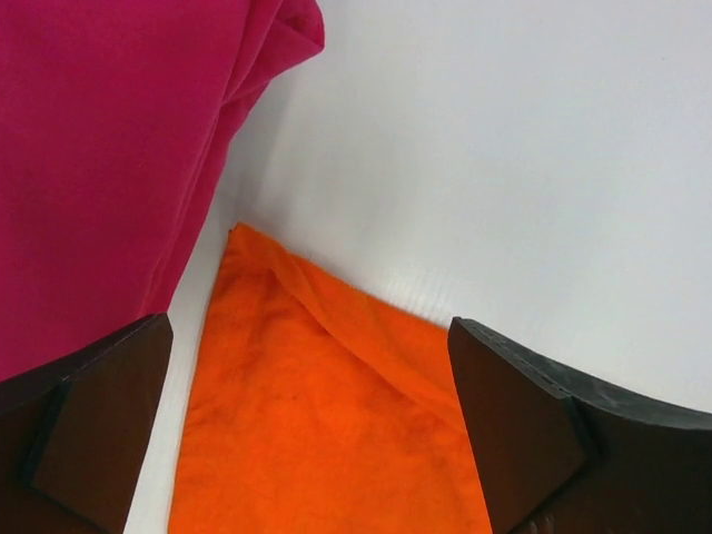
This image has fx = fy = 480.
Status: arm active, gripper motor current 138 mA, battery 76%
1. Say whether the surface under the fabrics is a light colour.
Yes, it's white.
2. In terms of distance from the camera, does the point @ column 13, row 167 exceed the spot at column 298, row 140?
nope
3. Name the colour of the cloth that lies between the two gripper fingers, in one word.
Orange
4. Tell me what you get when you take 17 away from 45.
It's 28.
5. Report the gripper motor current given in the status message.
The gripper motor current is 138 mA.
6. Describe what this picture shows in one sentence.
A dark two-fingered gripper is over a white surface with a piece of orange fabric and a piece of deep pink fabric on it.
